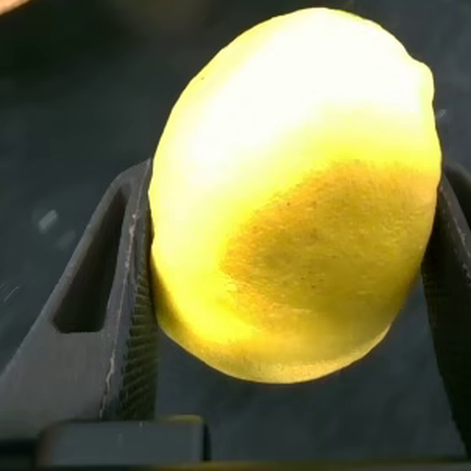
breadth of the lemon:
49 mm
